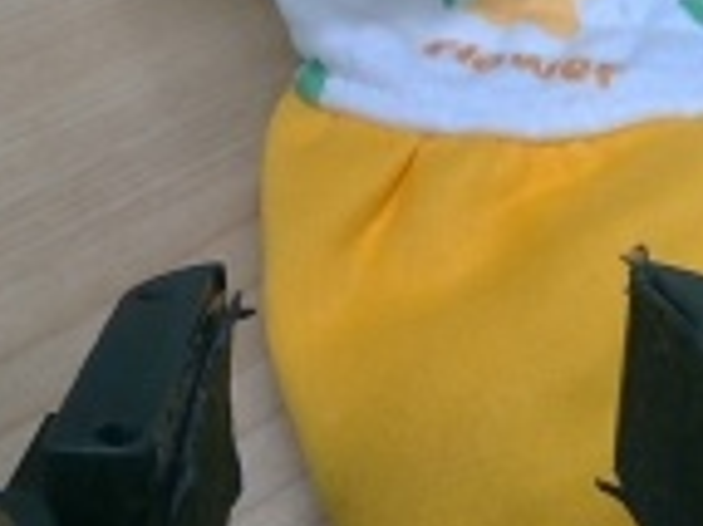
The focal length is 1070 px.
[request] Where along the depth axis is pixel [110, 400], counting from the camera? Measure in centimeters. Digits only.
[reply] 7.8
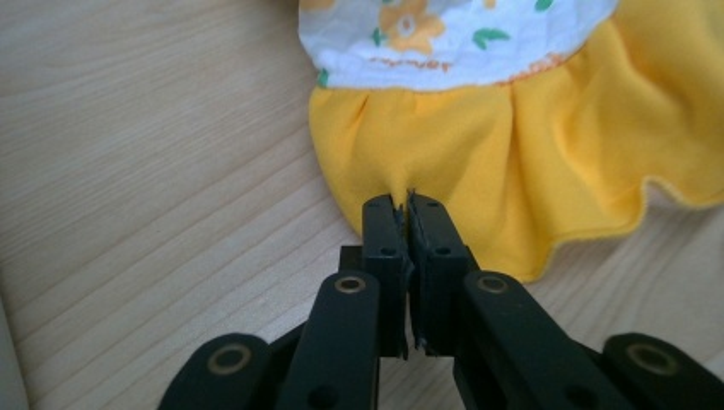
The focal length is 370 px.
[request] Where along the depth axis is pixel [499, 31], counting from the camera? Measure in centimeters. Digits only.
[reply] 15.1
